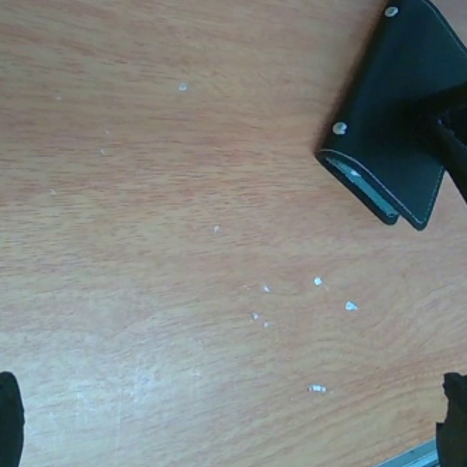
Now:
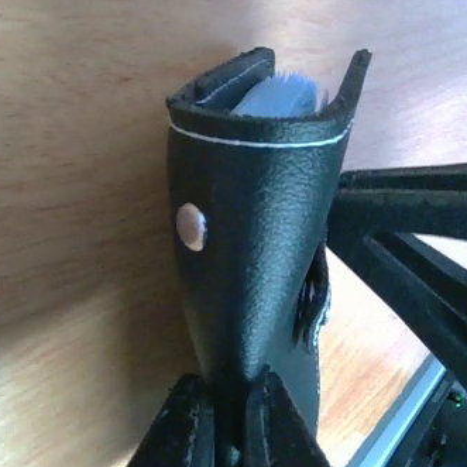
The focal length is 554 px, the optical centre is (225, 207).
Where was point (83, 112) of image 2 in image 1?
[270, 91]
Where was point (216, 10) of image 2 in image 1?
[330, 58]
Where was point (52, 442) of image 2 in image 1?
[249, 242]
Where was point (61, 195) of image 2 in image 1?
[259, 123]
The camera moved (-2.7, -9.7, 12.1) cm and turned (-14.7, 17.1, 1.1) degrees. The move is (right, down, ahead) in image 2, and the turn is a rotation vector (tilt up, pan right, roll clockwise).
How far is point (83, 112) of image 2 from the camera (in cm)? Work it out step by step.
In image 1: (270, 91)
Lens distortion: small
Corrected for the turn = (270, 91) rotated by (14.7, -17.1, -1.1) degrees = (94, -75)
Shift in y = -75 − 112 = -187 px
Pixels from centre = -75 − 207 = -282 px
Depth = (focal length × move down − pixels from centre × move ahead) ÷ shift = (554 × (-9.7) − (-282) × 12.1) ÷ (-187) = (-5373.8 − (-3412.2)) ÷ (-187) = -1961.6 ÷ (-187) = 10.5 cm
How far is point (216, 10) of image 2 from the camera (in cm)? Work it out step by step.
In image 1: (330, 58)
Lens distortion: small
Corrected for the turn = (330, 58) rotated by (14.7, -17.1, -1.1) degrees = (160, -108)
Shift in y = -108 − 10 = -118 px
Pixels from centre = -108 − 207 = -315 px
Depth = (focal length × move down − pixels from centre × move ahead) ÷ shift = (554 × (-9.7) − (-315) × 12.1) ÷ (-118) = (-5373.8 − (-3811.5)) ÷ (-118) = -1562.3 ÷ (-118) = 13.2 cm
